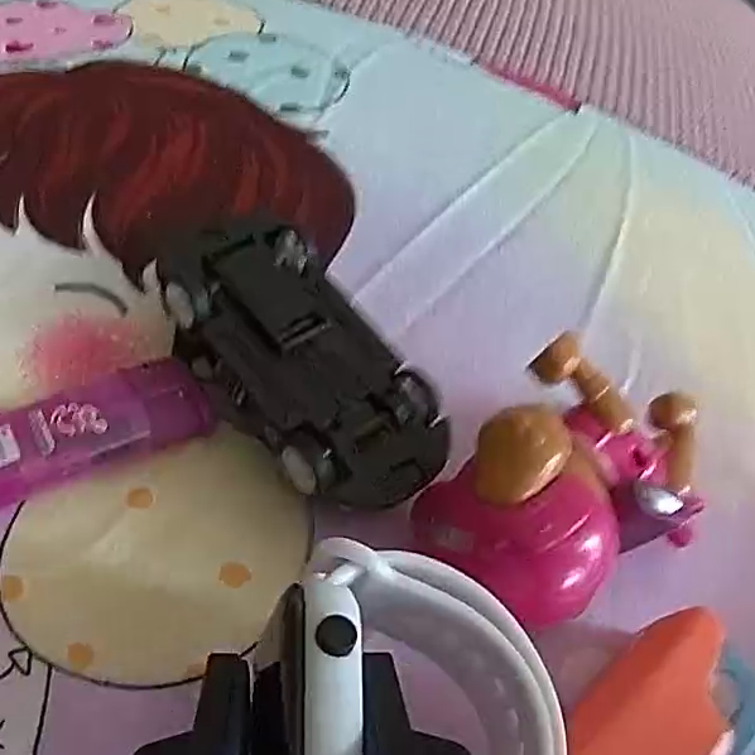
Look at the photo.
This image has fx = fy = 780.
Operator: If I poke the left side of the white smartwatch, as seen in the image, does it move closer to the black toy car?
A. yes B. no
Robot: B.
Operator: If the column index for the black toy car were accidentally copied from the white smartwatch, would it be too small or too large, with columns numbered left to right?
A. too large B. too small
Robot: A.
